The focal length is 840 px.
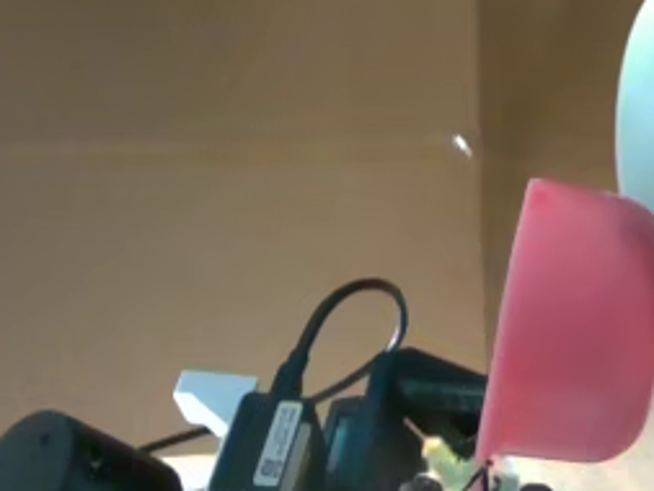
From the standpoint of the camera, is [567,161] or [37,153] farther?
[37,153]

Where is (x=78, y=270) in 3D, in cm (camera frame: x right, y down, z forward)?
(-29.5, 2.9, 111.3)

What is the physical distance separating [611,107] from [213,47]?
24.12 inches

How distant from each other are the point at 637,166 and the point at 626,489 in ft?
1.153

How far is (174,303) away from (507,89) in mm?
501

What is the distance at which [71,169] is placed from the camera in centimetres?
109.5

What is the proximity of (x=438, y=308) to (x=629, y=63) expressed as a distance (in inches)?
32.14

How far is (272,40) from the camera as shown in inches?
42.13

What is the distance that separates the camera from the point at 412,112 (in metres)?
1.080

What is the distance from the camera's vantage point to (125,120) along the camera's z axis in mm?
1086

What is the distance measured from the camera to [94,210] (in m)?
1.102

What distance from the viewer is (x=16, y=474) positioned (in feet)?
1.131

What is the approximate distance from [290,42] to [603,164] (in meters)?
0.557

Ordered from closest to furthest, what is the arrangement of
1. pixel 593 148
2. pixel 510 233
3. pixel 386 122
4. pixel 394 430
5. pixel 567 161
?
pixel 394 430
pixel 593 148
pixel 567 161
pixel 510 233
pixel 386 122

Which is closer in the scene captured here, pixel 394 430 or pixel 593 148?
pixel 394 430

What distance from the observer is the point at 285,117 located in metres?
1.084

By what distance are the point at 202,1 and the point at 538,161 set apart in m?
0.492

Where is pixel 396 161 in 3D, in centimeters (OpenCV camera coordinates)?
(9.4, -10.9, 109.1)

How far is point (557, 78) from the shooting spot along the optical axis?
721 millimetres

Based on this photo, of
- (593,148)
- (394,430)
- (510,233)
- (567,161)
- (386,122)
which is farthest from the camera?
(386,122)

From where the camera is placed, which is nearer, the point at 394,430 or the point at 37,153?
the point at 394,430

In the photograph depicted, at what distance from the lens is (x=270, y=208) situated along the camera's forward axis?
3.615 ft

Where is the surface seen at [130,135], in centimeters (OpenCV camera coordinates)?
(-23.2, -13.5, 108.9)
